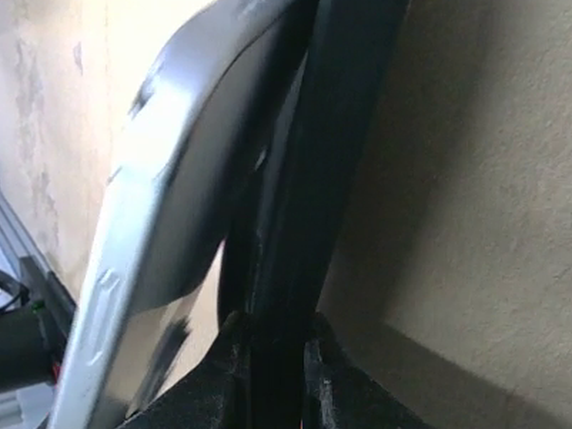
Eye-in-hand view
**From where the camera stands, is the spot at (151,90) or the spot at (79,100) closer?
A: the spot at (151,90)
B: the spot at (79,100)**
A

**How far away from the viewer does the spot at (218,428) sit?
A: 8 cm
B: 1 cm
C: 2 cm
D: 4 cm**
A

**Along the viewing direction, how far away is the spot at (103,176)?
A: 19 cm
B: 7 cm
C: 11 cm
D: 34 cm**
D

